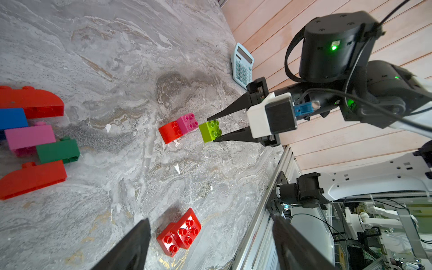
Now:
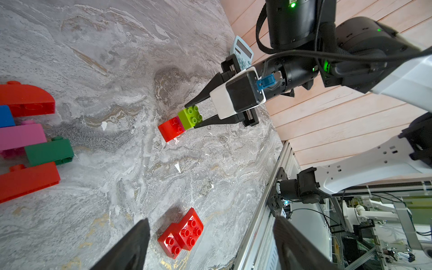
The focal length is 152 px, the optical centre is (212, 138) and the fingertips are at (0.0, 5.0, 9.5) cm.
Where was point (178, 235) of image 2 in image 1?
[176, 234]
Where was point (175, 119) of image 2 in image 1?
[175, 122]
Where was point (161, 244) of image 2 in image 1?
[160, 242]
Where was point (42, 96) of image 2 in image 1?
[52, 100]
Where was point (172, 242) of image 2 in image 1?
[171, 241]
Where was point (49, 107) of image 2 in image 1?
[58, 110]
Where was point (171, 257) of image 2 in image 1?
[169, 255]
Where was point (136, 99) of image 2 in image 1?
[138, 103]
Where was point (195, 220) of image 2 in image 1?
[193, 220]
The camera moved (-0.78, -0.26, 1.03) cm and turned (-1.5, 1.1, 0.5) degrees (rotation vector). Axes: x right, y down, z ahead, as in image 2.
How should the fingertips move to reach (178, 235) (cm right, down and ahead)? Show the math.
In image 1: (176, 234)
Lens distortion: small
With the camera's turn undone = (176, 234) rotated by (1.5, -1.1, -0.5) degrees = (174, 229)
Shift in y = 229 - 235 = -6 px, too small to triangulate
Depth ≈ 21.4 cm
Right of the camera ≈ -4.7 cm
Down from the camera ≈ 12.9 cm
From the fingertips = (right, down, depth) - fingertips = (-4.7, 12.9, 21.4) - (0.0, 5.0, 9.5) = (-4.7, 7.9, 11.9) cm
Between the fingers? no
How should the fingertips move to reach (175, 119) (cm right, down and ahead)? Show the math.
In image 1: (175, 122)
Lens distortion: small
With the camera's turn undone = (175, 122) rotated by (1.5, -1.1, -0.5) degrees = (172, 118)
Shift in x = 172 - 175 = -3 px, too small to triangulate
Depth ≈ 27.5 cm
Right of the camera ≈ -6.7 cm
Down from the camera ≈ -3.2 cm
From the fingertips = (right, down, depth) - fingertips = (-6.7, -3.2, 27.5) - (0.0, 5.0, 9.5) = (-6.7, -8.2, 18.0) cm
Between the fingers? no
